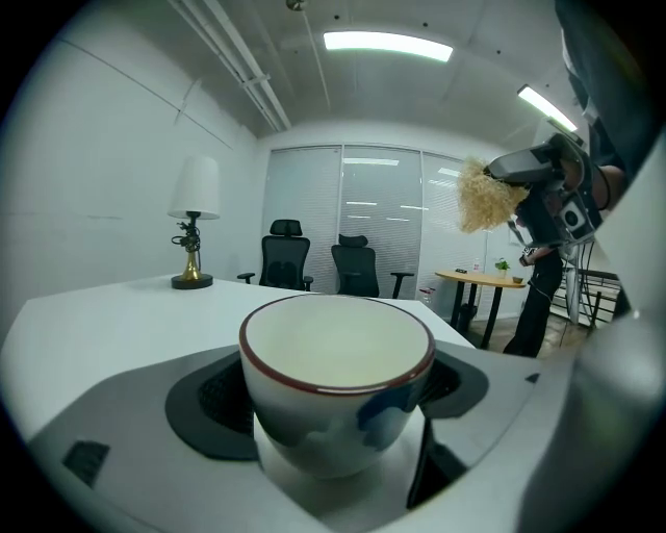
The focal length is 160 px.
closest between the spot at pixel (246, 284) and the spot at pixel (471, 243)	The spot at pixel (246, 284).
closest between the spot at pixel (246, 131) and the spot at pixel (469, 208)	The spot at pixel (469, 208).
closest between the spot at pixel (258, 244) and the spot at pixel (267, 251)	The spot at pixel (267, 251).
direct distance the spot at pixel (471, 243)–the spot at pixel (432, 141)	1.63 metres.
